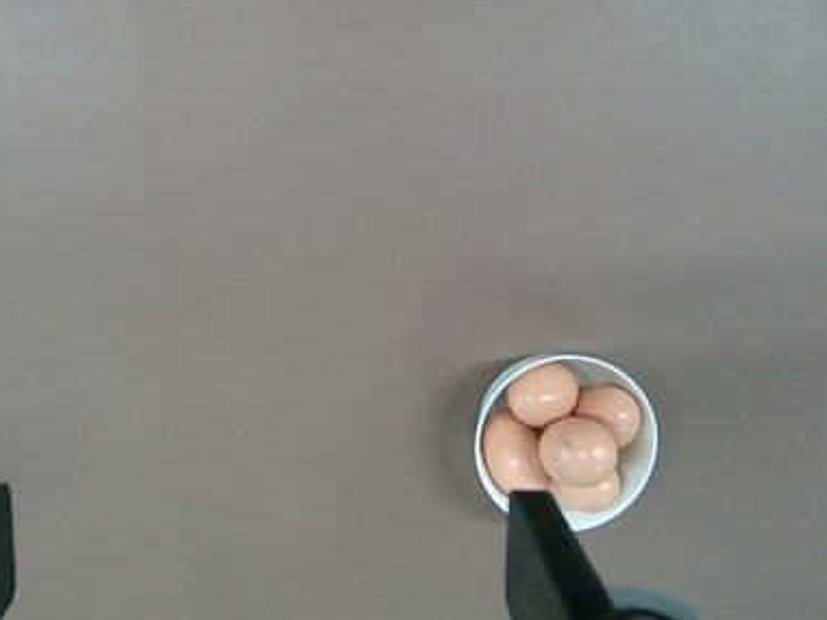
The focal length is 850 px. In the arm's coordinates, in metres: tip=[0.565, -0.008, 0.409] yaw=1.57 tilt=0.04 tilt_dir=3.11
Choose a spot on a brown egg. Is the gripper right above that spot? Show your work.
Brown egg: at (610, 405)
Going straight down, the gripper lands at: (300, 246)
Error right in the image ≈ 0.199 m
Error up in the image ≈ -0.102 m
Image right, in the arm's axes = (cos(yaw), sin(yaw)) = (cos(1.57), sin(1.57)) = (0.001, 1.000)
Image up, in the arm's axes = (-sin(yaw), cos(yaw)) = (-1.000, 0.001)
Move = error right · image right + error up · image up = 0.199 · (0.001, 1.000) + (-0.102) · (-1.000, 0.001) = (0.102, 0.199) m
New position = tip + move = (0.565, -0.008) + (0.102, 0.199) = (0.667, 0.191) m
Distance to move = √(0.102² + 0.199²) = 0.224 m
Lined up (within 0.02 m)? 0.224 ≥ 0.02, so no
